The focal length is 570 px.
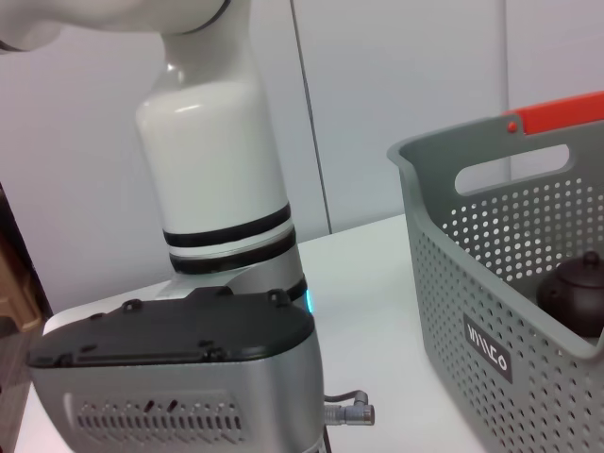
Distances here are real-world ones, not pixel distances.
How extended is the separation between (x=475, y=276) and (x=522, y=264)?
24.4 centimetres

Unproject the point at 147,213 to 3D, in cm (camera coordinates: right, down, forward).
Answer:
(-20.9, -2.1, 74.8)

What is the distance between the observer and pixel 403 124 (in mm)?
779

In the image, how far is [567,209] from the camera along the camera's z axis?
53.6 centimetres

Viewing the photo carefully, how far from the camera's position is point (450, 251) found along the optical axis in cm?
36.1

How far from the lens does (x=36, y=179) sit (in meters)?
0.70

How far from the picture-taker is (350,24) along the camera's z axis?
70.3cm

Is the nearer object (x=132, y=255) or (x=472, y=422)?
(x=472, y=422)

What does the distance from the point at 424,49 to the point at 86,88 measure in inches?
16.43

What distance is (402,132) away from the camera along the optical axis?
30.90 inches

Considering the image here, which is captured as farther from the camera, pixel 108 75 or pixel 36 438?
pixel 108 75

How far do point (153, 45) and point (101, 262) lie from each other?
287mm

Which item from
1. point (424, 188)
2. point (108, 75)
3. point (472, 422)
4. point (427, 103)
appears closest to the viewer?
point (472, 422)

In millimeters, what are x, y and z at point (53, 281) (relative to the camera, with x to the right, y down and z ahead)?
(-332, 67, 753)

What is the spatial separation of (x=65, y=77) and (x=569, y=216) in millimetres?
561

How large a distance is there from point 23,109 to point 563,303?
60.9 cm

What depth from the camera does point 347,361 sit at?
0.53 m

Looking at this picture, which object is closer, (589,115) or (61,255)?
(589,115)

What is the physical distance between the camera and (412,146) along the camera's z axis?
18.69 inches

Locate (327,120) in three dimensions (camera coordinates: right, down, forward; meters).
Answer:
(0.026, -0.145, 0.753)

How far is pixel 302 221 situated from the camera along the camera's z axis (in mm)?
806

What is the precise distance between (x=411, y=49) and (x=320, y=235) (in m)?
0.28

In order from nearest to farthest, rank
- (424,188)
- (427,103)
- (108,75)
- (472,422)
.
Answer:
(472,422) < (424,188) < (108,75) < (427,103)
